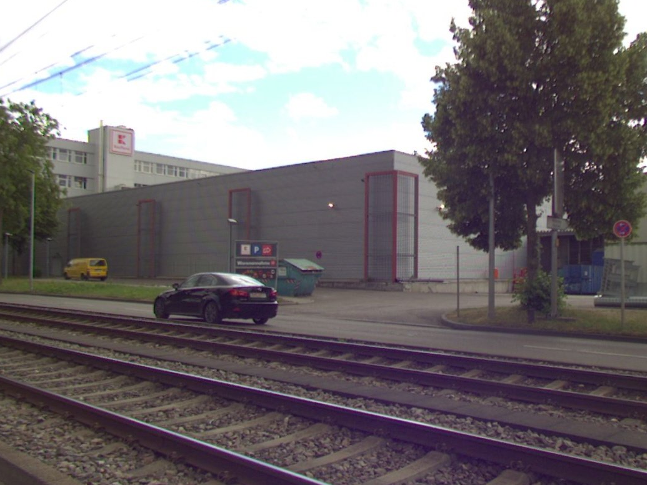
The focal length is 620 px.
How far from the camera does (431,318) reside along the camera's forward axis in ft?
66.3

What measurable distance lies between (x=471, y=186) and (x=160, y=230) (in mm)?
47885

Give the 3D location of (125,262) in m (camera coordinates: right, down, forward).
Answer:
(-19.97, 1.99, 66.27)

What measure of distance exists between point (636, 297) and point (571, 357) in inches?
579

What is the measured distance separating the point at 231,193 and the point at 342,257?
13583 millimetres

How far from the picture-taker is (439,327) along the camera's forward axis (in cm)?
1838

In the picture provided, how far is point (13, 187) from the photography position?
2035 inches

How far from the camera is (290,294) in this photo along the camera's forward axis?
1617cm

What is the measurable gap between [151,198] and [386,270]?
3052 centimetres

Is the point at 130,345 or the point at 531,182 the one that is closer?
the point at 130,345

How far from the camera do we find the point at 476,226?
19781 millimetres

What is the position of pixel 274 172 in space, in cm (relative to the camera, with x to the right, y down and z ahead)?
(-385, -553, 5132)

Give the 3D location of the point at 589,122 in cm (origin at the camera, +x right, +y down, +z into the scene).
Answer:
(715, -313, 1617)

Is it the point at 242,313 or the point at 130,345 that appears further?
the point at 242,313

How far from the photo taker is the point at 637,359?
9.93 metres

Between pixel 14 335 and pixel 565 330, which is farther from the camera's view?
pixel 565 330

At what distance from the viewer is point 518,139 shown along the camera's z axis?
1651 cm

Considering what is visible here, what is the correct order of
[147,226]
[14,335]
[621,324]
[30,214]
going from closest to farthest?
[14,335] < [621,324] < [30,214] < [147,226]

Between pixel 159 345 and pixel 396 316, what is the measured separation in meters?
10.9

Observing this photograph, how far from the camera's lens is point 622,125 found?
56.7 ft

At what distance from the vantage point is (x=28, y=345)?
11.2 metres

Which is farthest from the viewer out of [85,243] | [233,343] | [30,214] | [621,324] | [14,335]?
[85,243]

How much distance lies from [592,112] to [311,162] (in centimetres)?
3090
